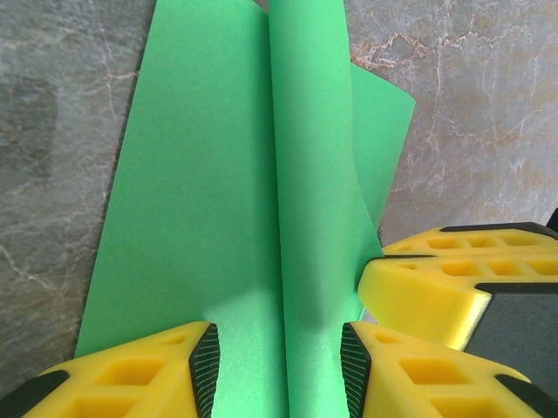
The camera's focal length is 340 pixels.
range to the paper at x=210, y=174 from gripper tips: 4.7 centimeters
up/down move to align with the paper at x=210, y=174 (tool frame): 4.2 centimeters up
